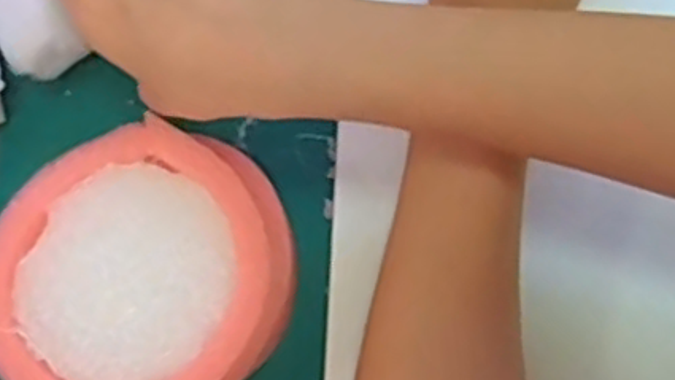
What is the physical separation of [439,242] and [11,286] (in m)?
0.150

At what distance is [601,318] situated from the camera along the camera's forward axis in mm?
343

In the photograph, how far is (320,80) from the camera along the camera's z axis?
0.925ft

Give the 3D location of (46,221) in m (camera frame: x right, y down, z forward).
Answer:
(-0.102, 0.011, 0.342)

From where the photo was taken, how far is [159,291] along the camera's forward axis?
1.090 ft

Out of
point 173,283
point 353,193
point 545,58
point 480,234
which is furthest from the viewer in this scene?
point 353,193

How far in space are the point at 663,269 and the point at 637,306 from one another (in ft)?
0.056

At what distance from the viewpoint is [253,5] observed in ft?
0.962

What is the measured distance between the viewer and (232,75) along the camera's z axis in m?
0.295

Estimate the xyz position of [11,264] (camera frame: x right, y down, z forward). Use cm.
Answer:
(-11.2, 2.5, 33.8)

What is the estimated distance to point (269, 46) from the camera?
0.945 feet

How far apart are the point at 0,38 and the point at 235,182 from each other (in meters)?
0.128

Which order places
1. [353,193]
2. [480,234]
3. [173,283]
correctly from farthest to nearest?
[353,193] > [173,283] > [480,234]

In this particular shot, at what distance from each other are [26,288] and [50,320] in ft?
0.048

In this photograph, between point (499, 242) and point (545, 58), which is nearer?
point (545, 58)

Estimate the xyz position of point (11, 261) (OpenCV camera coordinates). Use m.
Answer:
(-0.112, 0.024, 0.338)

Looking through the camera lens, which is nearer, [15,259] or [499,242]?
[499,242]

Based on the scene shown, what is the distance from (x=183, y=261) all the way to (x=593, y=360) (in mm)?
153

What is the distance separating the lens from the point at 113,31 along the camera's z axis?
32.5 cm

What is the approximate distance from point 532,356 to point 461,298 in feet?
0.189

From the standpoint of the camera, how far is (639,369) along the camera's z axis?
13.30 inches

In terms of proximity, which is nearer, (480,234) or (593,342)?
(480,234)

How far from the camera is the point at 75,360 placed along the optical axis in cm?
32.5
